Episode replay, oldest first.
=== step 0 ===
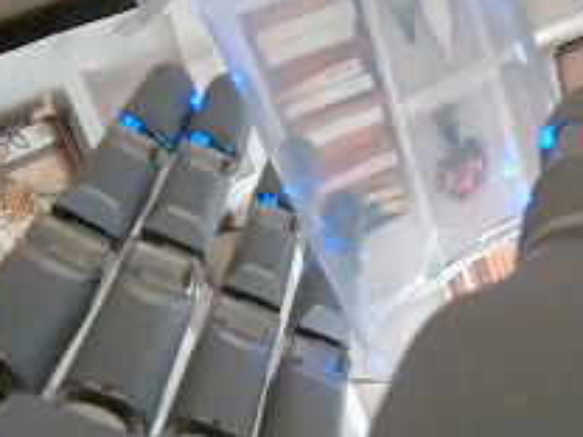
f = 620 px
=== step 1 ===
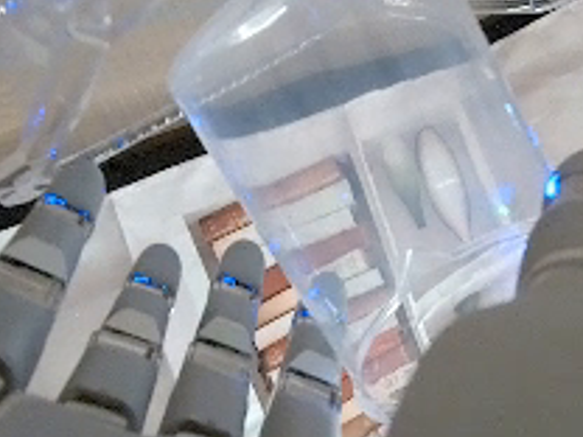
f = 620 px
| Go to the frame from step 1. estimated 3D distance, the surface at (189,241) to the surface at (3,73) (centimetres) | 23.2 |
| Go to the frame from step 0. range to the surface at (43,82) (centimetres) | 61.1 |
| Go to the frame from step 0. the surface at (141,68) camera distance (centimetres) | 63.6 |
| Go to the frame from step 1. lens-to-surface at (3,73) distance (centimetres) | 26.7 |
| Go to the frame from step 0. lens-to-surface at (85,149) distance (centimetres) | 63.8 |
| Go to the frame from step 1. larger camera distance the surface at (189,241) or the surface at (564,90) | surface at (564,90) |
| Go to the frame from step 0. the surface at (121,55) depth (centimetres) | 62.7 |
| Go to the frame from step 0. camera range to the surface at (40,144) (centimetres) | 62.0 |
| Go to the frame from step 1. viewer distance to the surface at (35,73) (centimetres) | 27.8 |
